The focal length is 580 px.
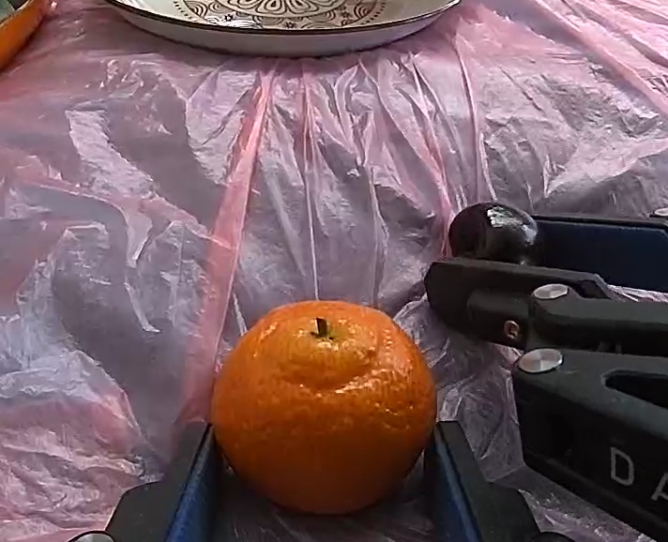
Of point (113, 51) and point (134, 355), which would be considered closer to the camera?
point (134, 355)

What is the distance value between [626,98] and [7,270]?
21.8cm

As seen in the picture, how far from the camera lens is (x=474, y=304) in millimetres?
124

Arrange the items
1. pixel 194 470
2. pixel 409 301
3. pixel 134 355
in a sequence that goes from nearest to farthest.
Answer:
pixel 194 470 < pixel 134 355 < pixel 409 301

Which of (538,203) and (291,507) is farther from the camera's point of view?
(538,203)

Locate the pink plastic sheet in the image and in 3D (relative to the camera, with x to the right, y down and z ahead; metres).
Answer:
(32, 267), at (-0.076, -0.001, 0.131)

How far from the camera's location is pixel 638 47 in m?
0.226

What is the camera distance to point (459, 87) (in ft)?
0.650

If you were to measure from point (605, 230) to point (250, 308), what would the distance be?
0.294 ft

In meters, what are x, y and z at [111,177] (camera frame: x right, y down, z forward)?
(-0.063, -0.027, 0.154)

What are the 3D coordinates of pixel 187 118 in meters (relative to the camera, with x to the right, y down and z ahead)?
(-0.046, -0.048, 0.173)

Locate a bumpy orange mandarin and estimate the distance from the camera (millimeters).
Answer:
(325, 408), 97 millimeters

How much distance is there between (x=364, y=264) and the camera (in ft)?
0.486

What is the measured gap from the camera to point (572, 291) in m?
0.104

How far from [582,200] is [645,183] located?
0.028 m

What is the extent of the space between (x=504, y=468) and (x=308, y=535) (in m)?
0.046

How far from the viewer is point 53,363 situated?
0.377ft

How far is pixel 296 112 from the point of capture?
0.180 metres

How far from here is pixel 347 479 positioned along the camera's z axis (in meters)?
0.098
